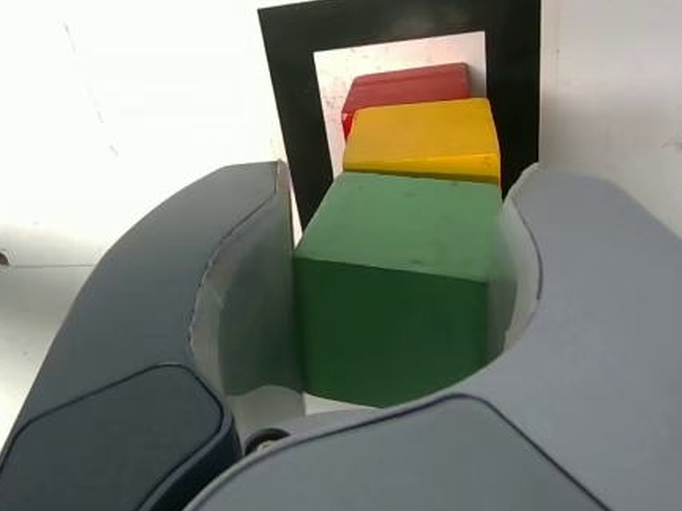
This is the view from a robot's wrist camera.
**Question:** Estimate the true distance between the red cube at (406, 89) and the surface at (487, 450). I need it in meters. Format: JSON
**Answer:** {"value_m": 0.166}

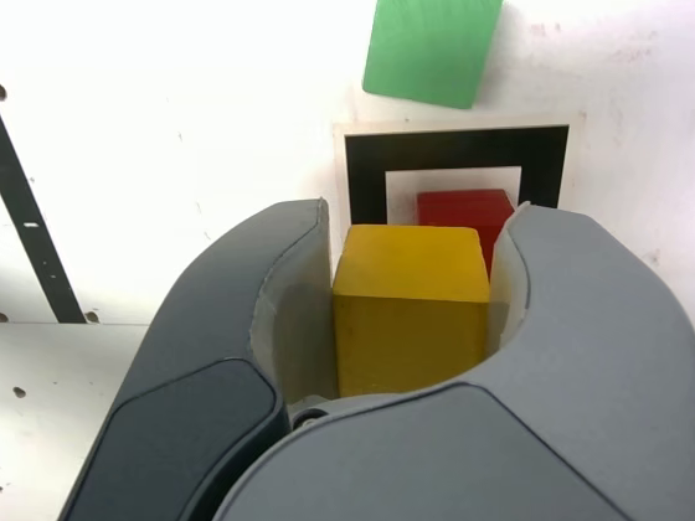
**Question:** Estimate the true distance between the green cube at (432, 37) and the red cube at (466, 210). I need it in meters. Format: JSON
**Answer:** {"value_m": 0.075}

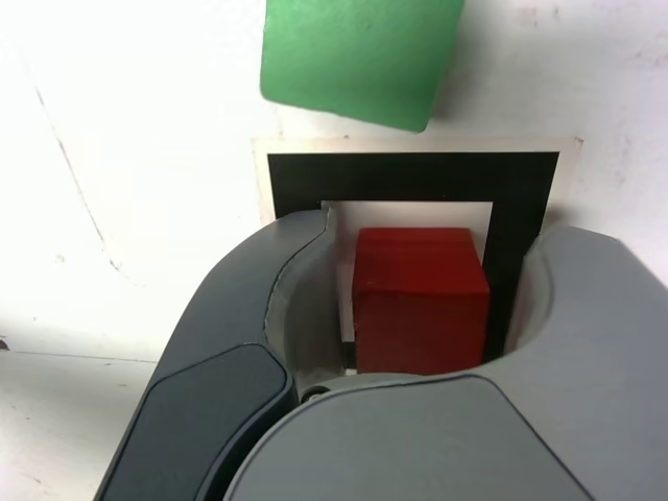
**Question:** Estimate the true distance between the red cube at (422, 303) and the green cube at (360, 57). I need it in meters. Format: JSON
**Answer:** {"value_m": 0.069}

